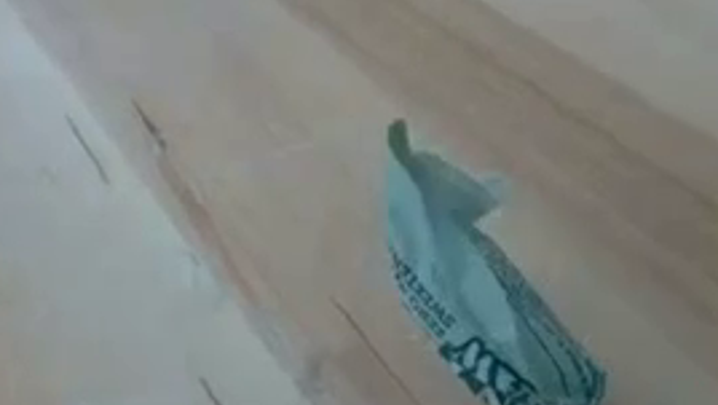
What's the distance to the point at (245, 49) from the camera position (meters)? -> 0.186 meters.
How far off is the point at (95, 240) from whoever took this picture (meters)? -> 0.166 meters.
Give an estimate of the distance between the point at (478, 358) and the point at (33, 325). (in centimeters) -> 8.3 centimeters.
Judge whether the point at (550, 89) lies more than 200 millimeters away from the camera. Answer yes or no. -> No.
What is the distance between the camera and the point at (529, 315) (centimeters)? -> 11.5 centimeters.
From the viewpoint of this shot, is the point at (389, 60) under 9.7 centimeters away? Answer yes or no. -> No.
